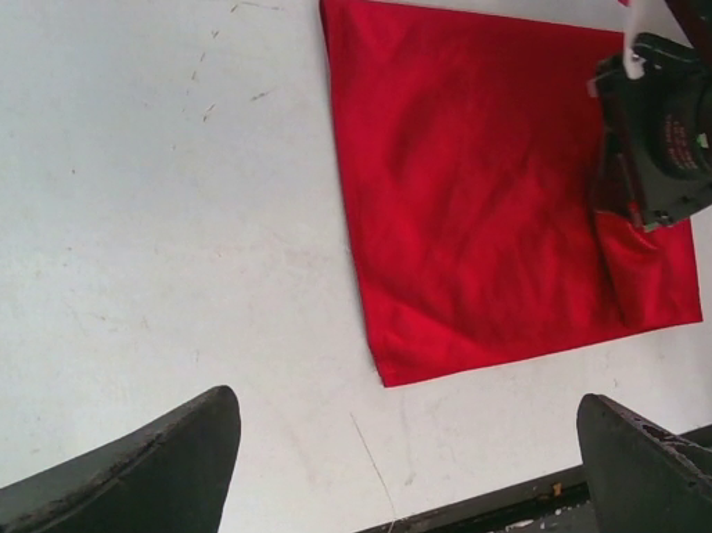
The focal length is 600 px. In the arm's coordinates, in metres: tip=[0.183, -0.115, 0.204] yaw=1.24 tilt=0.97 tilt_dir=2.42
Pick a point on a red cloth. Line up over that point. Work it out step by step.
Red cloth: pixel (507, 277)
Where the gripper would land: (227, 365)
Gap right in the image ≈ 0.191 m
Gap up in the image ≈ 0.054 m
Image right, in the arm's axes = (cos(yaw), sin(yaw)) = (cos(1.24), sin(1.24)) = (0.325, 0.946)
Image up, in the arm's axes = (-sin(yaw), cos(yaw)) = (-0.946, 0.325)
Move = gap right × image right + gap up × image up = 0.191 × (0.325, 0.946) + 0.054 × (-0.946, 0.325) = (0.011, 0.198) m
Goal = tip + move = (0.183, -0.115) + (0.011, 0.198) = (0.194, 0.083) m
Distance to move = √(0.011² + 0.198²) = 0.198 m
Lined up to begin with (within 0.02 m)? 0.198 ≥ 0.02, so no
